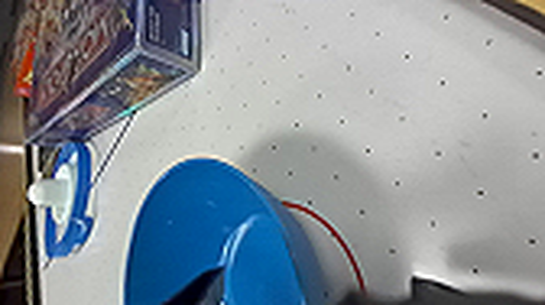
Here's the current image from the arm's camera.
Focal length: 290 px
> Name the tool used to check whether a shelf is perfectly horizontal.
A spirit level
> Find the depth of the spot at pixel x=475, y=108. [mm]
134 millimeters
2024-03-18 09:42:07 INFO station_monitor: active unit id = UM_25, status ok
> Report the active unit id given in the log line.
The active unit id is UM_25.
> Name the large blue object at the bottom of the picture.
A blue bowl
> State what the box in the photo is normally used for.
Packaging or storing things
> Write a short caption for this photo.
A blue bowl sits on a white, dotted surface near a colourful box.
